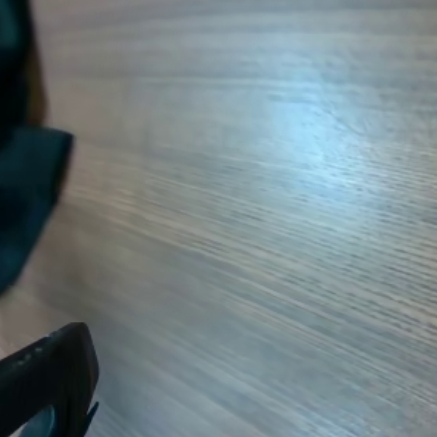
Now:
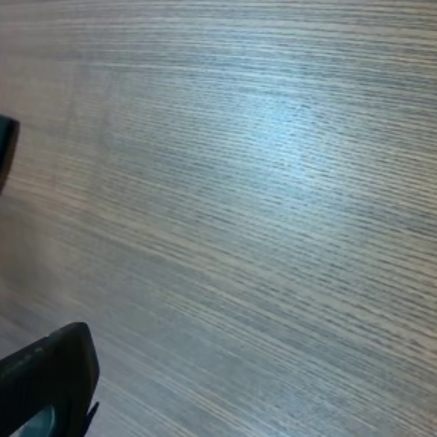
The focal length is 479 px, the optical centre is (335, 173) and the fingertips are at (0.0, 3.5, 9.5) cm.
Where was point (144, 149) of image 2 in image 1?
[184, 155]
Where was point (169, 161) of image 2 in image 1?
[206, 165]
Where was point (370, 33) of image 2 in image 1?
[383, 40]
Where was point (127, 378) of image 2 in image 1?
[175, 366]
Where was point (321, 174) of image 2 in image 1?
[342, 172]
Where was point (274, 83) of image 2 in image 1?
[298, 90]
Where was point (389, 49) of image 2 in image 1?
[401, 54]
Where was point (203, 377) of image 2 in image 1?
[242, 363]
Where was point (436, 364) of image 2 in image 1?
out of view
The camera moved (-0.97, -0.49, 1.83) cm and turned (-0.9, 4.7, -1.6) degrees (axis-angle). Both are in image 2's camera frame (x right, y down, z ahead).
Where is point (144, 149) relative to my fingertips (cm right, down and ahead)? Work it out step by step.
In image 1: (184, 155)
Lens distortion: small
With the camera's turn undone = (184, 155) rotated by (0.9, -4.7, 1.6) degrees = (140, 142)
Parallax in y = 142 - 149 = -7 px, too small to triangulate
Depth by eye ≈ 28.3 cm
Right of the camera = (x - centre x) · depth / focal length = (144 - 335) · 28.3 / 479 = -11.3 cm
Down from the camera = (y - centre y) · depth / focal length = (149 - 173) · 28.3 / 479 = -1.4 cm
Offset = (right, down, depth) - fingertips = (-11.3, -1.4, 28.3) - (0.0, 3.5, 9.5) = (-11.3, -4.9, 18.8) cm
Would the fingertips close on that exact spot? no
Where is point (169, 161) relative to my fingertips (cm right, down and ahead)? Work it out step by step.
In image 1: (206, 165)
Lens distortion: small
With the camera's turn undone = (206, 165) rotated by (0.9, -4.7, 1.6) degrees = (163, 153)
Parallax in y = 153 - 161 = -8 px, too small to triangulate
Depth by eye ≈ 27.3 cm
Right of the camera = (x - centre x) · depth / focal length = (169 - 335) · 27.3 / 479 = -9.5 cm
Down from the camera = (y - centre y) · depth / focal length = (161 - 173) · 27.3 / 479 = -0.7 cm
Offset = (right, down, depth) - fingertips = (-9.5, -0.7, 27.3) - (0.0, 3.5, 9.5) = (-9.5, -4.2, 17.8) cm
Would the fingertips close on that exact spot? no
